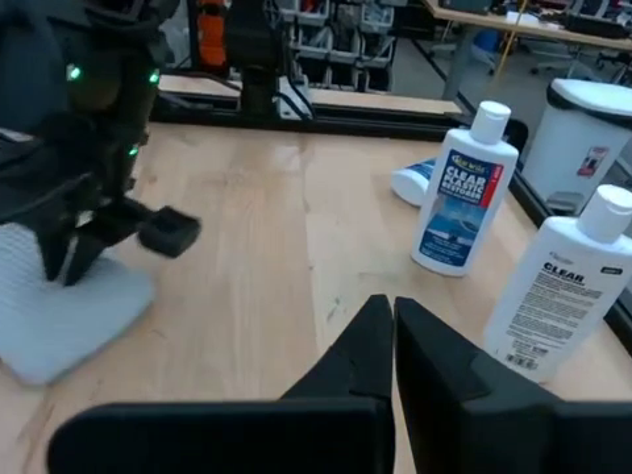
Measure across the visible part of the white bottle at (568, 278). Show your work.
Physical span ≈ 7.2 cm
Edges: (525, 252), (611, 305)
Apparent span = √((611 - 525)² + (305 - 252)²) = 101 px
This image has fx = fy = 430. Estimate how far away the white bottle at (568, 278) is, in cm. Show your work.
Depth = focal length · physical span / apparent span = 430 · 7.2 / 101 = 30.7 cm
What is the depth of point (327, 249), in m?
0.465
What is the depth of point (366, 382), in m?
0.062
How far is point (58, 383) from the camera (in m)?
0.307
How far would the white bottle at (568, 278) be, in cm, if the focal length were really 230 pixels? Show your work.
Depth = focal length · physical span / apparent span = 230 · 7.2 / 101 = 16.4 cm
